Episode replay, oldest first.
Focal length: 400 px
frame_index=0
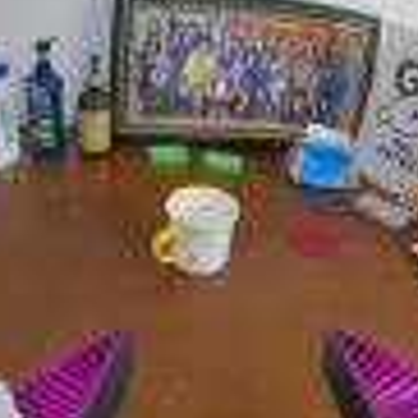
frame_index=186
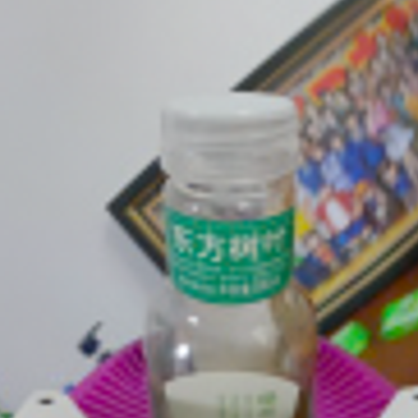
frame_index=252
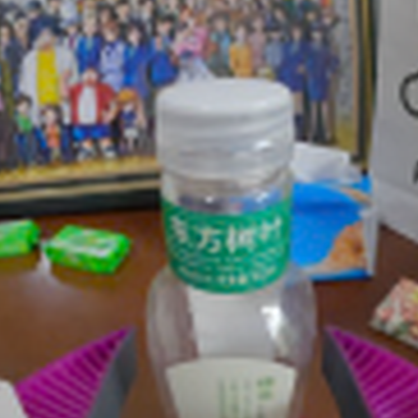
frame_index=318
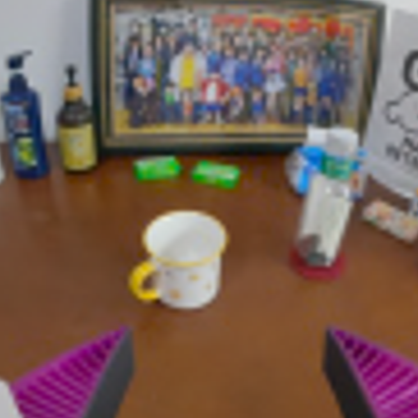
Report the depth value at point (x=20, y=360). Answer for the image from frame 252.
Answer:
It's about 27.4cm away.
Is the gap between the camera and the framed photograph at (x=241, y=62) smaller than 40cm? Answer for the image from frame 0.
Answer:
No.
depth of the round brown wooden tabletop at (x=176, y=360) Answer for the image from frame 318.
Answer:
The depth is 43.5cm.
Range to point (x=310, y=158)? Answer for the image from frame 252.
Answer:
The depth is 32.8cm.
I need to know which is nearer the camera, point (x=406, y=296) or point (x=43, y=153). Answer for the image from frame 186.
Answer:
Point (x=406, y=296) is closer to the camera.
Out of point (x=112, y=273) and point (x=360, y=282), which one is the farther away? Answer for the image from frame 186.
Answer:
point (x=112, y=273)
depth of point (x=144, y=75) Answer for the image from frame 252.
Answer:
Approximately 43.7cm.
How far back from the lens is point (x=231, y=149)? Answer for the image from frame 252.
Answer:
Its depth is about 10.1cm.
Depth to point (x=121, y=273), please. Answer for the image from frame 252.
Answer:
The camera is 37.4cm from point (x=121, y=273).
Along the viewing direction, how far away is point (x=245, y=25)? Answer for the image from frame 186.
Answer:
Around 52.4cm.
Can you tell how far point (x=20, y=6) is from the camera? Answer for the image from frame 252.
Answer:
That's 39.6cm.
